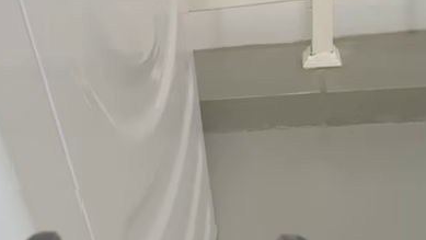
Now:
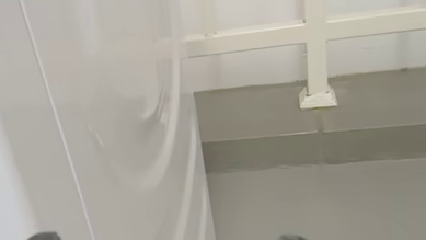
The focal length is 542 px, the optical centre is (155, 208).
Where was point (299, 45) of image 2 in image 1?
[304, 1]
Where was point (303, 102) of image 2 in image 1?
[307, 61]
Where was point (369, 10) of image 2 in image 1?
out of view
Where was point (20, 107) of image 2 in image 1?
out of view
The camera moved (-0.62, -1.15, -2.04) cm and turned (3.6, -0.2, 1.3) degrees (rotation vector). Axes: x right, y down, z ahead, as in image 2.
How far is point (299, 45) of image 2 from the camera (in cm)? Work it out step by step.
Same point in image 1: (304, 1)
Lens distortion: small
Without the rotation = (304, 1) rotated by (-3.6, 0.2, -1.3) degrees = (299, 36)
Shift in y = 36 - 45 = -9 px, too small to triangulate
Depth by eye ≈ 108.9 cm
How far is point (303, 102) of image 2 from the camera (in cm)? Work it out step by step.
Same point in image 1: (307, 61)
Lens distortion: small
Without the rotation = (307, 61) rotated by (-3.6, 0.2, -1.3) degrees = (304, 94)
Shift in y = 94 - 102 = -8 px, too small to triangulate
Depth by eye ≈ 107.2 cm
